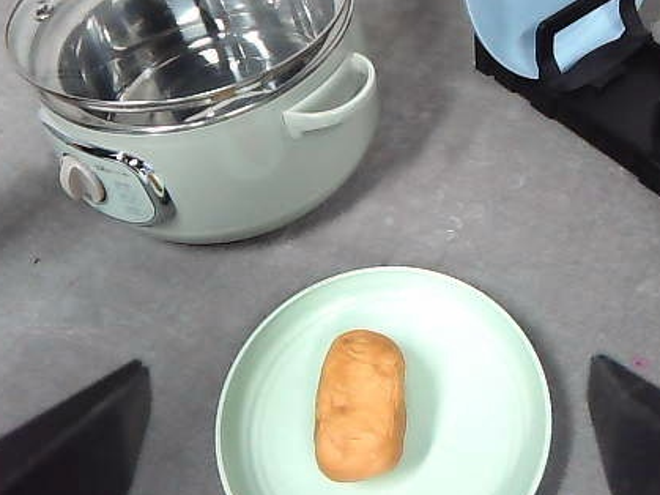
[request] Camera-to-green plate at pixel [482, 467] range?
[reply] 416 millimeters
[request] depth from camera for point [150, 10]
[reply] 551 millimeters
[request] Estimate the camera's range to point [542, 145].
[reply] 564 millimeters
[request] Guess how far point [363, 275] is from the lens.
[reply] 491 millimeters
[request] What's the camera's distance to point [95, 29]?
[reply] 536 millimeters
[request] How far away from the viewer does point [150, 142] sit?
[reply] 455 millimeters
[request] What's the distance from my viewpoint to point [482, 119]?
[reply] 592 millimeters
